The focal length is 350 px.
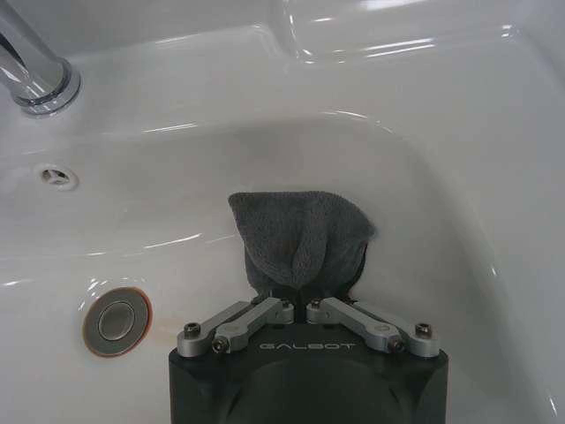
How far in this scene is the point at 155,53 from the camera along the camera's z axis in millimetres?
228

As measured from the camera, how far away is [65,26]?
8.51 inches

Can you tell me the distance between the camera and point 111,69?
0.743 feet

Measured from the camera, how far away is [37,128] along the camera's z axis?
22.1cm

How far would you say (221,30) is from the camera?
0.745 ft

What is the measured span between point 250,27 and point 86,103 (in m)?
0.118

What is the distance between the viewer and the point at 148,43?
0.752 feet

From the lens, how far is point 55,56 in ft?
0.749

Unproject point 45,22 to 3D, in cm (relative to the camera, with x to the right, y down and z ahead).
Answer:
(-14.6, -12.1, 21.3)

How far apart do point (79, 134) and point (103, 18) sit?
0.248 ft

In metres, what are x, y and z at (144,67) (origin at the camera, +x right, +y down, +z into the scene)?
(-0.089, -0.098, 0.226)

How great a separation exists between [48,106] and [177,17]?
102mm

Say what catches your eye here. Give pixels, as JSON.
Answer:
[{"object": "washbasin", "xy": [424, 159]}, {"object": "towel", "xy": [301, 238]}]

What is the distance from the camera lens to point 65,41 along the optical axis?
223 millimetres
